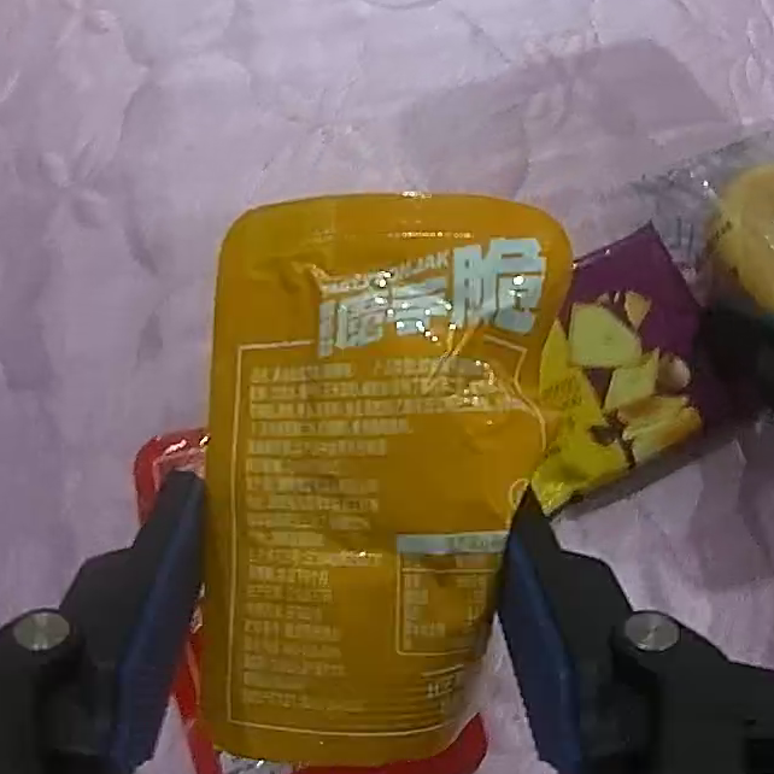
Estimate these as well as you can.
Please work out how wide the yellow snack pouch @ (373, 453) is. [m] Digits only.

0.045

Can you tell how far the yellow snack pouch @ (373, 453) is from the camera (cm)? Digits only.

10.0

